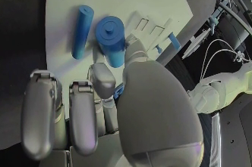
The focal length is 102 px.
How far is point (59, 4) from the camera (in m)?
0.069
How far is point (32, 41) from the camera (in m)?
0.076
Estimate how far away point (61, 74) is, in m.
0.135
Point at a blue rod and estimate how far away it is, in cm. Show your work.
Location: (81, 31)
Opposite edges: (76, 59), (87, 6)
Span in pixels = √((87 − 76)² + (59 − 6)²) = 54 px
True span ≈ 5.0 cm
Distance = focal length × true span ÷ span in pixels = 102 × 5.0 ÷ 54 = 9.4 cm
